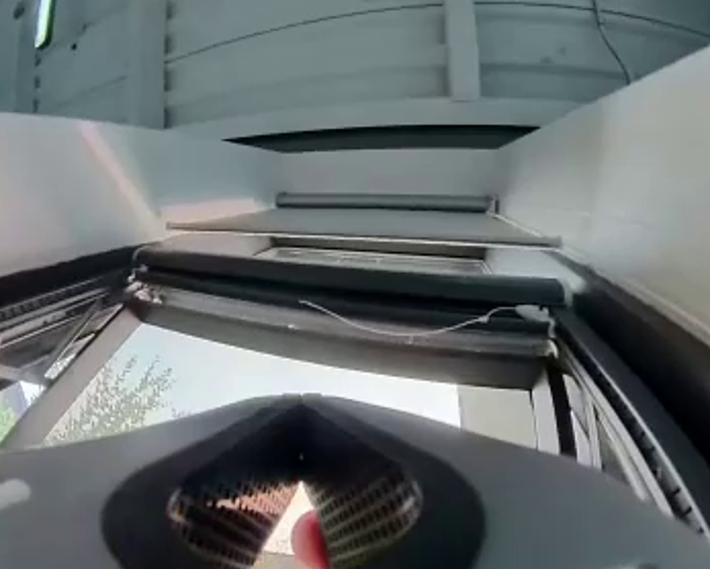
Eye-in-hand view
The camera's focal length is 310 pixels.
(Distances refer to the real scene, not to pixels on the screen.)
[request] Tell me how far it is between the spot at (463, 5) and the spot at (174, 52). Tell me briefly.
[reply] Straight line: 64.7 in.
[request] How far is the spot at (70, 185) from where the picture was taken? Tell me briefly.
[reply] 14.0 in from the camera.
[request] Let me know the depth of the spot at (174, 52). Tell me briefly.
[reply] About 54.8 in from the camera.
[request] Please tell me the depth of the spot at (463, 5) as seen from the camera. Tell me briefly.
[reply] Roughly 35.6 in from the viewpoint.
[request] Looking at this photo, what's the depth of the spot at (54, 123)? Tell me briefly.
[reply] 11.8 in or so.
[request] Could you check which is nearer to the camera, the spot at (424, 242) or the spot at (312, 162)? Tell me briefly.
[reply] It looks like the spot at (424, 242) is nearer.
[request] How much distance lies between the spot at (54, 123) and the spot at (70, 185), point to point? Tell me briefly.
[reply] The distance is about 4.1 in.
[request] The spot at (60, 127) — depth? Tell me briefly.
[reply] I'd estimate 12.3 in.
